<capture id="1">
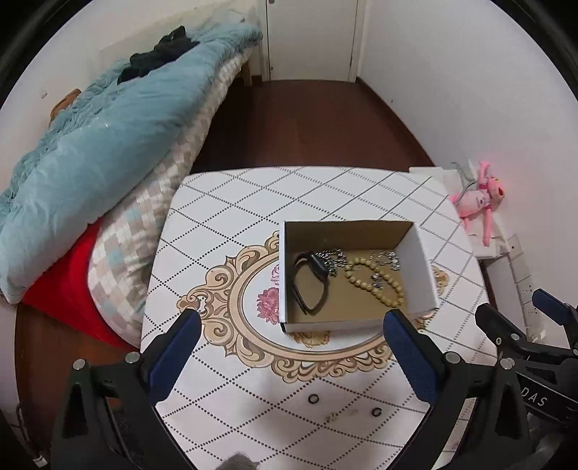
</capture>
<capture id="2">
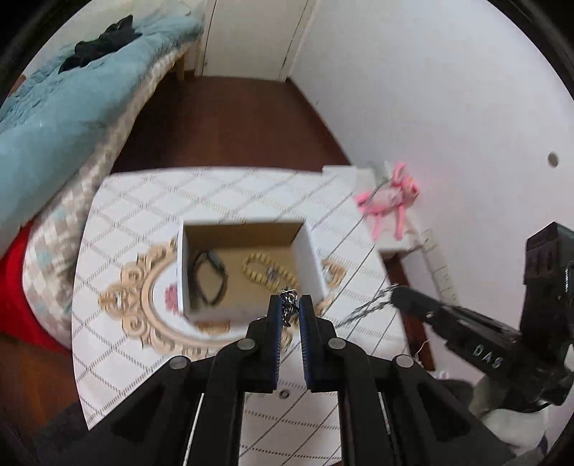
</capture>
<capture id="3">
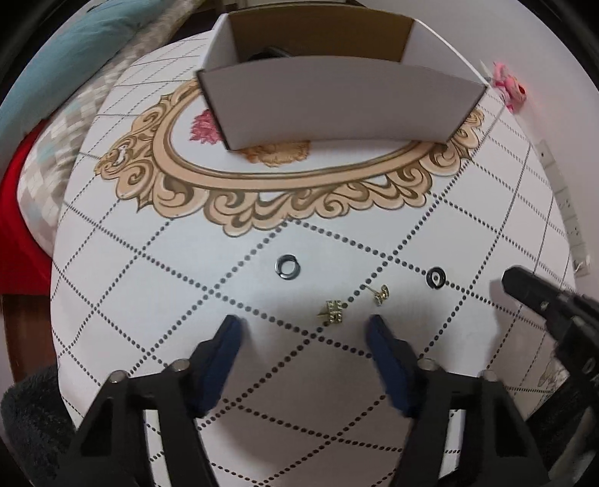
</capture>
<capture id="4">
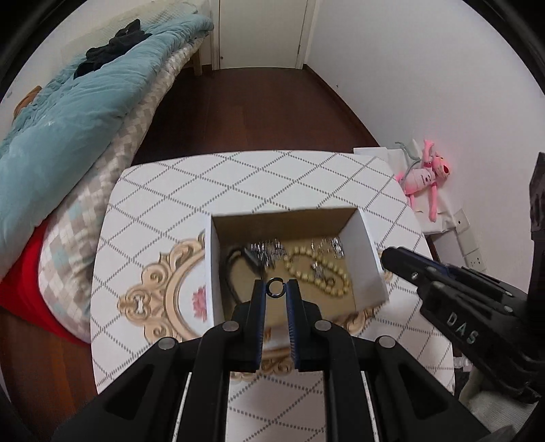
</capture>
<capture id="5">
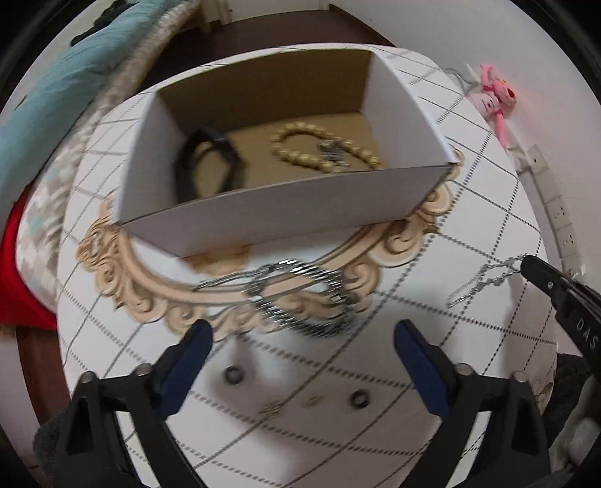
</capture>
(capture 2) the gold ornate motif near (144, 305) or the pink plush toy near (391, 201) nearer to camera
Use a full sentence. When the gold ornate motif near (144, 305) and the pink plush toy near (391, 201) are compared by distance to the camera, the closer is the gold ornate motif.
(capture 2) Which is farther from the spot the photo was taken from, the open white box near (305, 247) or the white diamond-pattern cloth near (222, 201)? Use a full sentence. Measured from the camera, the farther of the open white box near (305, 247) and the white diamond-pattern cloth near (222, 201) is the white diamond-pattern cloth.
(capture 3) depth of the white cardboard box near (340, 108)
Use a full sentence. The camera sees the white cardboard box near (340, 108) at a depth of 124 mm.
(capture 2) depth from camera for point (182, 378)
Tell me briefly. Point (182, 378) appears at a camera distance of 55 mm.
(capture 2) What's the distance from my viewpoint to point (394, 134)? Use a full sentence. From where the picture was taken, point (394, 134) is about 845 mm away.
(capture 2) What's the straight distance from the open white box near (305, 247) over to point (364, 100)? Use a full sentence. Measured point to point, the open white box near (305, 247) and point (364, 100) are 1103 mm apart.
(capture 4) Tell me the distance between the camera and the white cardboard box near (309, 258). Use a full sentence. The white cardboard box near (309, 258) sits 273 mm from the camera.
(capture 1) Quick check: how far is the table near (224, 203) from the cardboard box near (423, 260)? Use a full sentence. The actual distance between the table near (224, 203) and the cardboard box near (423, 260) is close to 316 mm.
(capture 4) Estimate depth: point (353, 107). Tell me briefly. The photo places point (353, 107) at a depth of 1157 mm.
